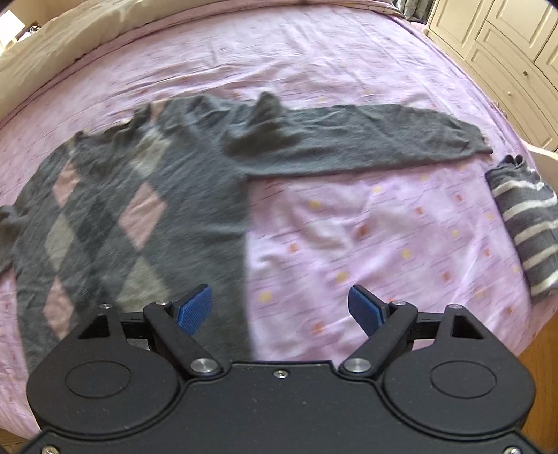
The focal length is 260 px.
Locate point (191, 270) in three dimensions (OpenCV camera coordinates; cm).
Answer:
(-9.5, 4.3, 26.2)

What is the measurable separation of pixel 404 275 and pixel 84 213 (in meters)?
0.420

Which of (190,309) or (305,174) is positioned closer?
(190,309)

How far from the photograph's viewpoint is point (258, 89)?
0.368m

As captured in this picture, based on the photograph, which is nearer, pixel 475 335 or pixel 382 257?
pixel 475 335

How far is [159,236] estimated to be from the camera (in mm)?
276

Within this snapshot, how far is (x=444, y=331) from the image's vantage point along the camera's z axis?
68 mm

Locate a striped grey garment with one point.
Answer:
(526,227)

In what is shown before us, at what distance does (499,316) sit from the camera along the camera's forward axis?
0.767 ft

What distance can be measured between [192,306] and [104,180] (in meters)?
0.309

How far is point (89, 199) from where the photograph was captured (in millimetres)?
295

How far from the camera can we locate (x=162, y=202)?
0.291m

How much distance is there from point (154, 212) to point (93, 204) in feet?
0.362

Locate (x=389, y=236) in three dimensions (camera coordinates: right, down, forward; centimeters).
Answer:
(12.2, 0.8, 28.1)

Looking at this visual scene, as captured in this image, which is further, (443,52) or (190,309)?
(443,52)

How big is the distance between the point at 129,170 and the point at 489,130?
632 millimetres

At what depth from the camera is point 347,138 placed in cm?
32.7

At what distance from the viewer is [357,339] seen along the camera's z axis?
0.793 feet
